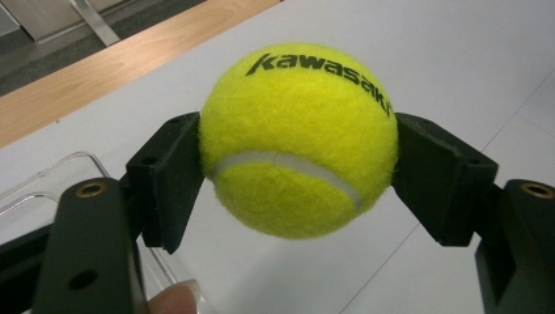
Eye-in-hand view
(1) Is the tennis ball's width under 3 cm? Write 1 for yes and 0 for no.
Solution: 0
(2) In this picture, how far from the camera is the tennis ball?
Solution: Roughly 8 cm.
